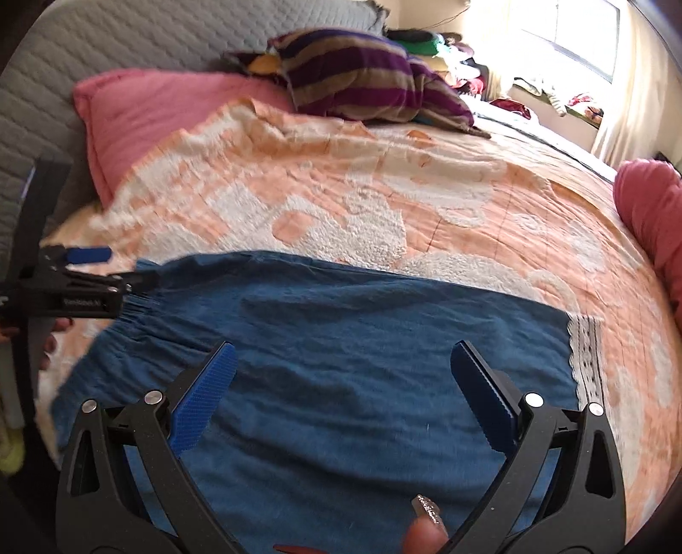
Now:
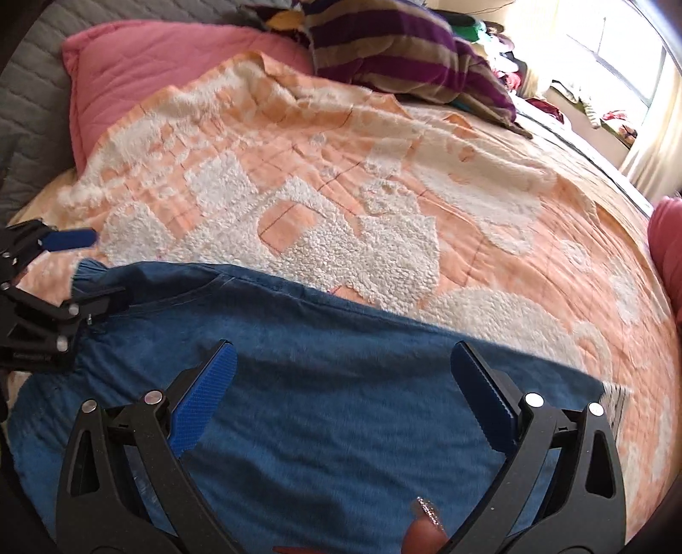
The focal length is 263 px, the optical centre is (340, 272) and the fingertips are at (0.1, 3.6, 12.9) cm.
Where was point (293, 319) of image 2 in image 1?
[306, 280]
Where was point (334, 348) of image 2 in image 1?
[336, 292]
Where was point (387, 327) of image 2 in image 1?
[371, 278]
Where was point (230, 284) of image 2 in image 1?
[261, 261]
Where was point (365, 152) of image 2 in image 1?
[343, 171]
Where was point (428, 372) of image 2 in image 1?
[404, 303]
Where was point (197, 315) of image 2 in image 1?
[239, 285]
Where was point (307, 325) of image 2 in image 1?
[316, 283]
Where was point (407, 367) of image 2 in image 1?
[388, 300]
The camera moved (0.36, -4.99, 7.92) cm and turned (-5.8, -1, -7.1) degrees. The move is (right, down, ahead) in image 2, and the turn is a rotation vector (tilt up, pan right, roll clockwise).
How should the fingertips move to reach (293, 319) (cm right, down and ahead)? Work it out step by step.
Match in image 1: (306, 280)
Lens distortion: small
Without the rotation = (306, 280) rotated by (5.8, 1, 7.1) degrees = (311, 249)
Disparity in y = 249 - 319 = -70 px
Pixels from centre = 249 - 272 = -23 px
Depth = (focal length × move down - pixels from centre × move ahead) / disparity = (263 × (-4.99) - (-23) × 7.92) / (-70) = (-1312.37 - (-182.16)) / (-70) = -1130.21 / (-70) = 16.1 cm
Right of the camera = (x - centre x) × depth / focal length = (293 - 340) × 16.1 / 263 = -2.9 cm
Down from the camera = (y - centre y) × depth / focal length = (319 - 272) × 16.1 / 263 = 2.9 cm
Offset = (right, down, depth) - fingertips = (-2.9, 2.9, 16.1) - (0.1, 3.6, 12.9) = (-3.0, -0.7, 3.2) cm
Between the fingers? no
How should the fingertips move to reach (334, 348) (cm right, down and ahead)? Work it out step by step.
Match in image 1: (336, 292)
Lens distortion: small
Without the rotation = (336, 292) rotated by (5.8, 1, 7.1) degrees = (340, 265)
Disparity in y = 265 - 348 = -83 px
Pixels from centre = 265 - 272 = -7 px
Depth = (focal length × move down - pixels from centre × move ahead) / disparity = (263 × (-4.99) - (-7) × 7.92) / (-83) = (-1312.37 - (-55.44)) / (-83) = -1256.93 / (-83) = 15.1 cm
Right of the camera = (x - centre x) × depth / focal length = (334 - 340) × 15.1 / 263 = -0.3 cm
Down from the camera = (y - centre y) × depth / focal length = (348 - 272) × 15.1 / 263 = 4.4 cm
Offset = (right, down, depth) - fingertips = (-0.3, 4.4, 15.1) - (0.1, 3.6, 12.9) = (-0.4, 0.8, 2.2) cm
Between the fingers? no
